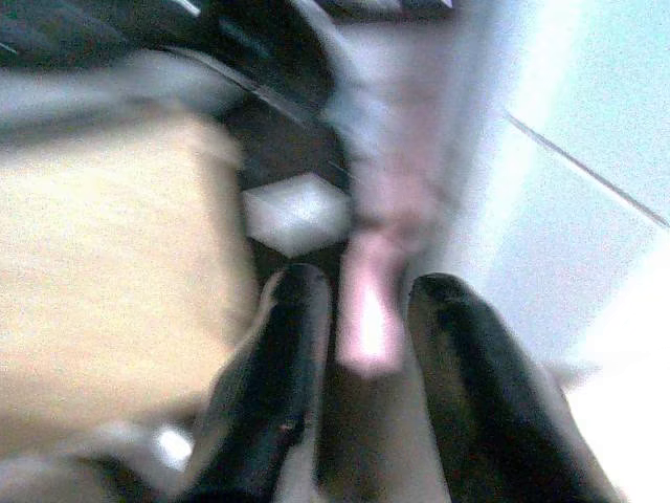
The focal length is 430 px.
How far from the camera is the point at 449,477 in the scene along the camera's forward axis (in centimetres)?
7.0

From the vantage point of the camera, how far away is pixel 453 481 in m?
0.07

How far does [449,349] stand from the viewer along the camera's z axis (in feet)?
0.23

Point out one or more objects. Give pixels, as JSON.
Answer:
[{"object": "beige cloth", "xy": [106, 284]}]

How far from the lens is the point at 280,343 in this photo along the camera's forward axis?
69 millimetres

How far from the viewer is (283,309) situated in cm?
7.7

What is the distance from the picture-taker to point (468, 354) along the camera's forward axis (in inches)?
2.99

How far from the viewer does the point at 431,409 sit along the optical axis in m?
0.07

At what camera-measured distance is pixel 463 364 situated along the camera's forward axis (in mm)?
76
